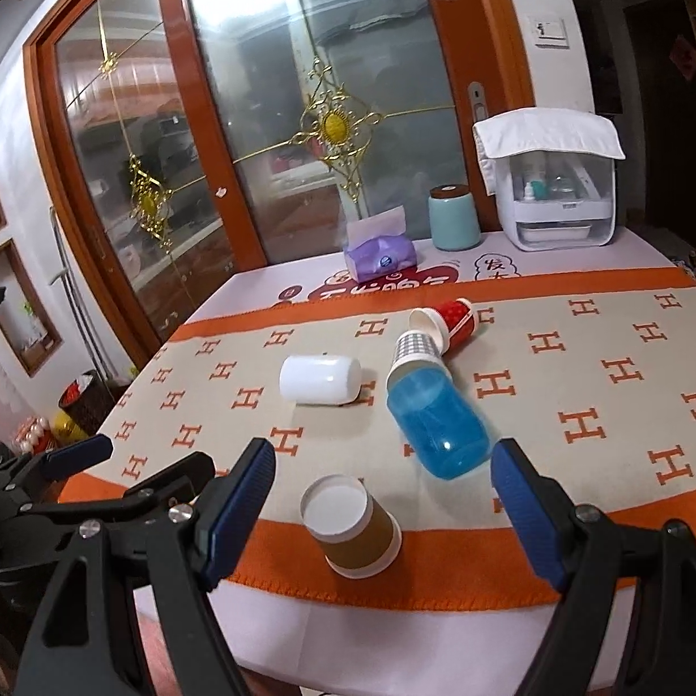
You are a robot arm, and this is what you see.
(1) Suppose both were swapped for identical balls at the same spots. Which ball would appear larger, the teal canister or the brown paper cup located at <358, 536>?
Solution: the brown paper cup
(2) For someone facing the camera, would it be right to tell them the white cup located at <311, 380> is on their left compared to the red paper cup located at <449, 324>?
Solution: no
(3) After a 180-degree roll of the camera about its lens axis, is the teal canister pictured to the left or right of the white cup located at <311, 380>?
Solution: left
